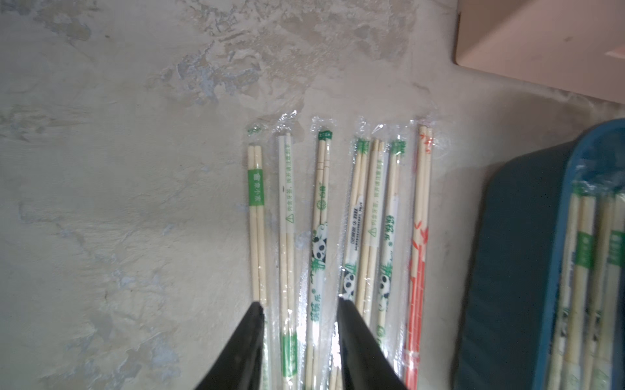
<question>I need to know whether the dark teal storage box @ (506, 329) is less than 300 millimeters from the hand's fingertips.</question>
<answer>Yep.</answer>
